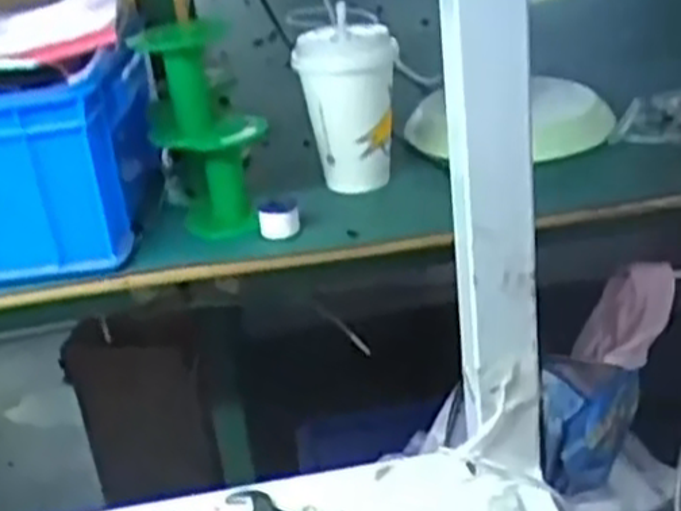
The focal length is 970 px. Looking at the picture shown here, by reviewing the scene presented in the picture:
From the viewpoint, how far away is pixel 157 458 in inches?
65.41

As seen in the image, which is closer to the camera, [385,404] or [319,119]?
[319,119]

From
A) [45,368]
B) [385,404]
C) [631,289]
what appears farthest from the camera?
[45,368]

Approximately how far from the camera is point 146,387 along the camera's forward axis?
157.4 cm

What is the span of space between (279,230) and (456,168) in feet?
0.52

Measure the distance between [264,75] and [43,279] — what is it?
0.48 metres

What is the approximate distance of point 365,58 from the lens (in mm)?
715

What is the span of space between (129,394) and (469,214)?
3.725ft

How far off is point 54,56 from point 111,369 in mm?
917

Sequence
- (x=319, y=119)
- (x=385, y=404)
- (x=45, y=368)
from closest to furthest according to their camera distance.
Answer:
(x=319, y=119) < (x=385, y=404) < (x=45, y=368)

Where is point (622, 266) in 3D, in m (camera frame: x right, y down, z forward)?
(0.259, 0.011, 0.890)

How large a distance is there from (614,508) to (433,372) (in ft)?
1.04

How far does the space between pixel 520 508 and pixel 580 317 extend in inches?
15.90

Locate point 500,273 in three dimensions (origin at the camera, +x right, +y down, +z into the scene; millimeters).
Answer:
(96, 11, 581)

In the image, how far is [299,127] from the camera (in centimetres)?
87.1

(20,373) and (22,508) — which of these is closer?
(22,508)

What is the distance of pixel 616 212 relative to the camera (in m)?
0.70

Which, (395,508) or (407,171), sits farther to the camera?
(407,171)

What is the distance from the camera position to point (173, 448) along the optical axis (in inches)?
64.59

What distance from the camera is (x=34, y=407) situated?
1935 millimetres

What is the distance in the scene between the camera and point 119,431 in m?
1.65

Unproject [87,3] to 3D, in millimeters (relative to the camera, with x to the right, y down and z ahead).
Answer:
(-193, -193, 746)

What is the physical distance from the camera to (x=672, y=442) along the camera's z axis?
3.995ft
